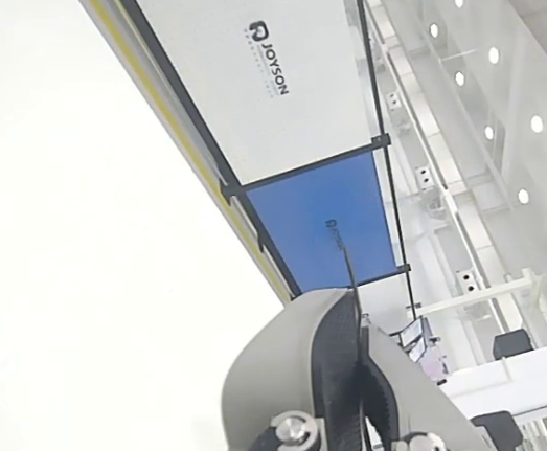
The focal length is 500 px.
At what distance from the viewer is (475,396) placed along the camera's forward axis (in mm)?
3739

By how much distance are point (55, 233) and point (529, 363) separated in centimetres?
427.9

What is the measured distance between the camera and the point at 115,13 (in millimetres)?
2342

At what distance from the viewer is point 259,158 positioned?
2.80 m

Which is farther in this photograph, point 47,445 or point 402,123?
point 402,123

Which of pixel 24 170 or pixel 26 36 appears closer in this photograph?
pixel 24 170

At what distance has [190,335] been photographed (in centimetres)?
44.2

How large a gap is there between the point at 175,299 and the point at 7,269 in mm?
186

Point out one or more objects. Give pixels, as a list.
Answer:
- thin black zip tie [355, 286]

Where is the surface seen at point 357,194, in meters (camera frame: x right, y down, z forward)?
(0.525, -0.189, 2.976)

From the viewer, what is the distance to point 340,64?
7.935 ft

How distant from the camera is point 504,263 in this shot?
19.389ft

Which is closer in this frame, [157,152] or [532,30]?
[157,152]

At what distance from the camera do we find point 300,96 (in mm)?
2532

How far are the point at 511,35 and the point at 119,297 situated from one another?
647.8cm

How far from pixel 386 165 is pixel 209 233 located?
2.39 m

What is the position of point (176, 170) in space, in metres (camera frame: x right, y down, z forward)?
(-0.103, -0.056, 0.570)

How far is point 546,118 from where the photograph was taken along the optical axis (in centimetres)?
529.2
